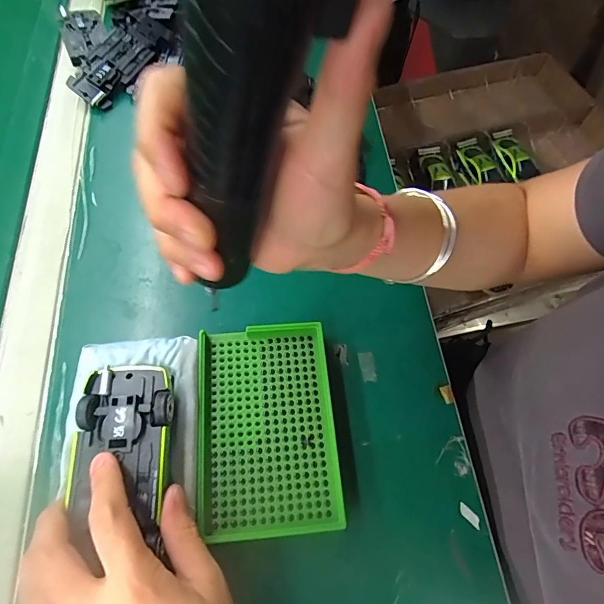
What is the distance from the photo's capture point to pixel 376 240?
21.7 centimetres

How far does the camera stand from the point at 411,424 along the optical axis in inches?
12.06

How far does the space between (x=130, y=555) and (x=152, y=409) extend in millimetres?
80

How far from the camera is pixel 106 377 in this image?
260 mm

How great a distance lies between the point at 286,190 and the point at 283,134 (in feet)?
0.082

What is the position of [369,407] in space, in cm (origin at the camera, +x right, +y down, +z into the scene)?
(5.0, 7.9, 31.0)

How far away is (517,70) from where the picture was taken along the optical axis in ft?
2.653

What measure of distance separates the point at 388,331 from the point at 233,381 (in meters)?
0.128

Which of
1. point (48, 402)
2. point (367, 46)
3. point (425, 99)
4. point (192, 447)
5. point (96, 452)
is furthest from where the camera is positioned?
point (425, 99)

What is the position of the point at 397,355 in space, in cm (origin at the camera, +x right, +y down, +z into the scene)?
(7.6, 4.2, 32.8)

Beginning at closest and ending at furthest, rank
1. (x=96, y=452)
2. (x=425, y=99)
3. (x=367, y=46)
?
(x=367, y=46), (x=96, y=452), (x=425, y=99)

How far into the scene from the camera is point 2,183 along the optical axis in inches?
15.12

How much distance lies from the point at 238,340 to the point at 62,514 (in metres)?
0.149

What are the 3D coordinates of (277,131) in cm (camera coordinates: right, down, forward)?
(-0.9, -6.0, 14.5)

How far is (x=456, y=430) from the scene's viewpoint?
0.304 m

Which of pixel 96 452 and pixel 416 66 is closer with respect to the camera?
pixel 96 452

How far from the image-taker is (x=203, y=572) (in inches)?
8.42

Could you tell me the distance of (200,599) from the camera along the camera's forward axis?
20.0 cm

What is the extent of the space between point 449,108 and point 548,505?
0.772 meters

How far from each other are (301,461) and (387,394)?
0.083m

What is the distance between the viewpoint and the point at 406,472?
293 millimetres

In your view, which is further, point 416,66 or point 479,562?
point 416,66

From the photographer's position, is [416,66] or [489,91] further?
[416,66]
